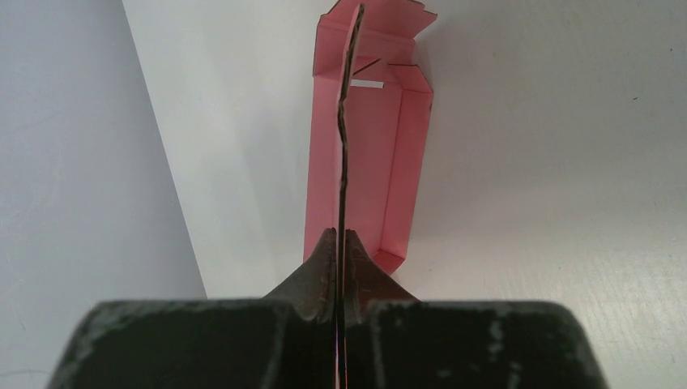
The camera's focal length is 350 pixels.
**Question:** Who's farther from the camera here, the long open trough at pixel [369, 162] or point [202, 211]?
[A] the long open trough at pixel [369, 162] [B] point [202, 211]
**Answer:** B

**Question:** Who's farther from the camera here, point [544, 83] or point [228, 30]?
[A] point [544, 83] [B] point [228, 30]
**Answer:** B

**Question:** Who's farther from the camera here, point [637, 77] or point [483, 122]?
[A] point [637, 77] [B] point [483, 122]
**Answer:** B

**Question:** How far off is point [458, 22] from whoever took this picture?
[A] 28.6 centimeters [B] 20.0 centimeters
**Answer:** B

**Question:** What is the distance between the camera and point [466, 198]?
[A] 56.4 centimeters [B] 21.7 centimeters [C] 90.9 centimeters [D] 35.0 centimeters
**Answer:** B

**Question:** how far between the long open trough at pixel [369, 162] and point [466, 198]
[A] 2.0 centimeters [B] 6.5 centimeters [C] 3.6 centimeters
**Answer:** B

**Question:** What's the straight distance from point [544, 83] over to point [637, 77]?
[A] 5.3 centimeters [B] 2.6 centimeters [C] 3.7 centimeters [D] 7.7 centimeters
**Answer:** C

